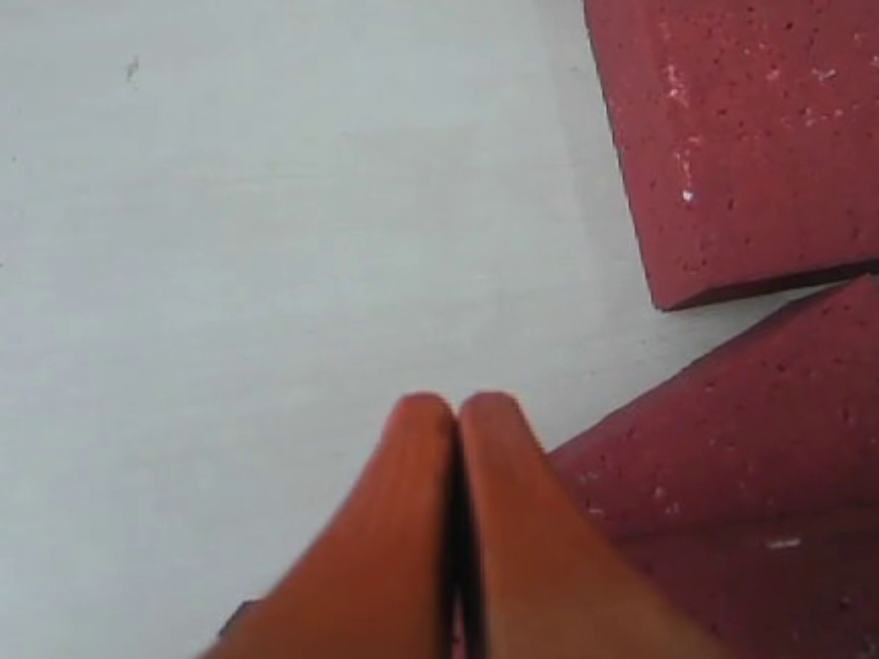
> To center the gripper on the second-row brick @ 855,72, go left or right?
Right.
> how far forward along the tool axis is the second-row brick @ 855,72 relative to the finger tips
Around 0.176 m.
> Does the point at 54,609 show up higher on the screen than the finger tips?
No.
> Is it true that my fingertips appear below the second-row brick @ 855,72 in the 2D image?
Yes.
